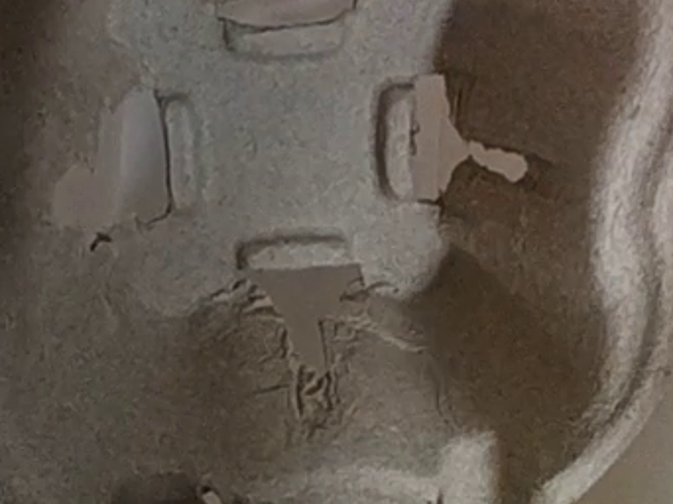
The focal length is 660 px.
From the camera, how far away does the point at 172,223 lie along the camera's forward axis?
0.369 ft

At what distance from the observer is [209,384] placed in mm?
105

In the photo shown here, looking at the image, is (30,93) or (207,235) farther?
(207,235)

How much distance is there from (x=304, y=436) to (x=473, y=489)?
26mm

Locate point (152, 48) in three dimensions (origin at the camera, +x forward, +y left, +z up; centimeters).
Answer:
(10.2, 3.0, 3.3)

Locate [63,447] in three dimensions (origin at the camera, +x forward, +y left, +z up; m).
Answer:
(0.089, 0.040, -0.029)

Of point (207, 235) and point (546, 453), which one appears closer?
point (546, 453)

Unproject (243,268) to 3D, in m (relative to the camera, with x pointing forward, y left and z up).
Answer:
(0.117, 0.016, -0.003)

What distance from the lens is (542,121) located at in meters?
0.10

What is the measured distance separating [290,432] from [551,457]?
39 mm

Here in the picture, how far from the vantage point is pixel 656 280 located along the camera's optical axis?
0.282ft

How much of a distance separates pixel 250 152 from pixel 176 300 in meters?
0.03

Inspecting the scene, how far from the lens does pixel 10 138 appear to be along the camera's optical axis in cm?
8.9

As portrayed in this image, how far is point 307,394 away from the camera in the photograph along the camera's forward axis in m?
0.10

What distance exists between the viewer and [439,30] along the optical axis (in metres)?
0.11

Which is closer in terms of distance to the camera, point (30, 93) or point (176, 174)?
point (30, 93)

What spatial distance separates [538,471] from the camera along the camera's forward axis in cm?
9.1

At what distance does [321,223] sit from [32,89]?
0.05m

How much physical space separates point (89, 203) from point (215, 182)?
0.02 metres

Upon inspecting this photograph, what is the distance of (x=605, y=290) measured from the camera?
88mm

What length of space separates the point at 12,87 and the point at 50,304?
0.109ft
